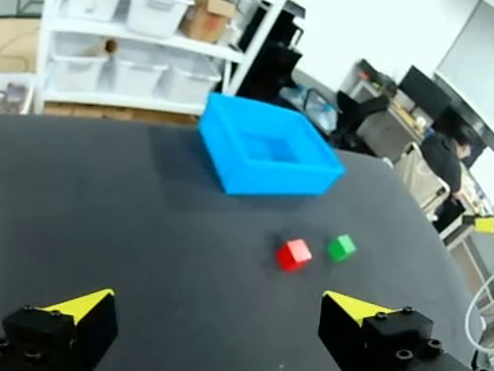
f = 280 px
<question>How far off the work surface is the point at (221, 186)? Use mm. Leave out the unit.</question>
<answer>0</answer>
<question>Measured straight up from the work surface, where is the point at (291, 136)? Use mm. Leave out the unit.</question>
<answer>22</answer>
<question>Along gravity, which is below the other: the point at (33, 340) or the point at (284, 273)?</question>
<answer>point at (284, 273)</answer>
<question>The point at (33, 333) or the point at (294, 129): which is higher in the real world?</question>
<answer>point at (33, 333)</answer>
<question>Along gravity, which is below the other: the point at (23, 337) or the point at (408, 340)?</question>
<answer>point at (23, 337)</answer>
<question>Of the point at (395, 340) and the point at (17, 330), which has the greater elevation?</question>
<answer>point at (395, 340)</answer>
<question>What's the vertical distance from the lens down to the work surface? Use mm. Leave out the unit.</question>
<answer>264</answer>
